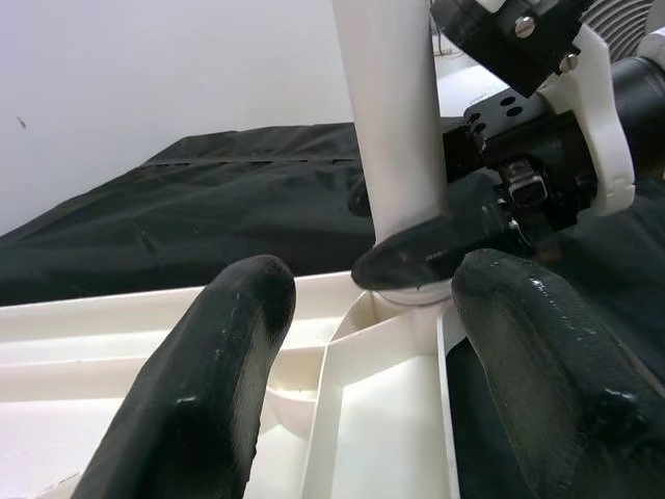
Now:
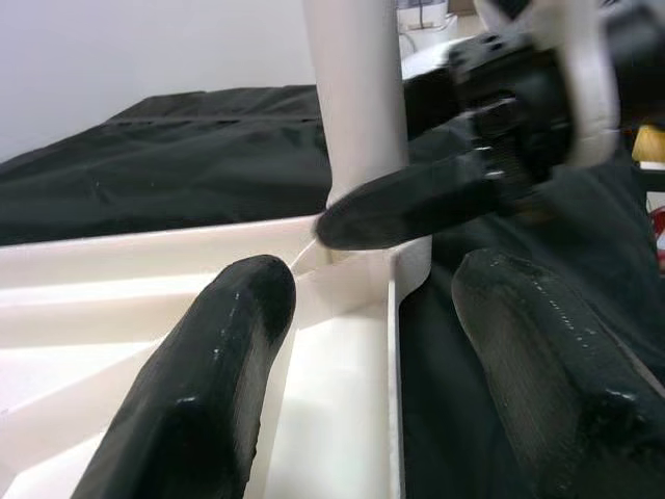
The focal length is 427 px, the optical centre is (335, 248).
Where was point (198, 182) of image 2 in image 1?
[240, 229]
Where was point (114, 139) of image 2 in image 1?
[155, 184]
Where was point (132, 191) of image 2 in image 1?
[177, 239]
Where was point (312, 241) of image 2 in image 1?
[358, 297]
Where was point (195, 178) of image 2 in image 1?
[236, 224]
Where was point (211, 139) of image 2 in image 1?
[248, 183]
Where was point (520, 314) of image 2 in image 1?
on the gripper
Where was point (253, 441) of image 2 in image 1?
on the gripper
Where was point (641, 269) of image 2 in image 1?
out of view
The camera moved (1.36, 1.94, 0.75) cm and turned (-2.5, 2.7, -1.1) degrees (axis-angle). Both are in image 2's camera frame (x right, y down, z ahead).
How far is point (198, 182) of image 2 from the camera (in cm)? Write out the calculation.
In image 1: (240, 229)
Lens distortion: small
Corrected for the turn = (240, 229) rotated by (2.5, -2.7, 1.1) degrees = (219, 208)
Shift in y = 208 - 182 = 26 px
Pixels from centre = 208 - 248 = -40 px
Depth = (focal length · move down - pixels from centre · move ahead) / shift = (427 · 1.94 - (-40) · 0.75) / 26 = (828.38 - (-30)) / 26 = 858.38 / 26 = 33.0 cm
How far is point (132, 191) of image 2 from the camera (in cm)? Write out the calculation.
In image 1: (177, 239)
Lens distortion: small
Corrected for the turn = (177, 239) rotated by (2.5, -2.7, 1.1) degrees = (154, 217)
Shift in y = 217 - 191 = 26 px
Pixels from centre = 217 - 248 = -31 px
Depth = (focal length · move down - pixels from centre · move ahead) / shift = (427 · 1.94 - (-31) · 0.75) / 26 = (828.38 - (-23.25)) / 26 = 851.63 / 26 = 32.8 cm
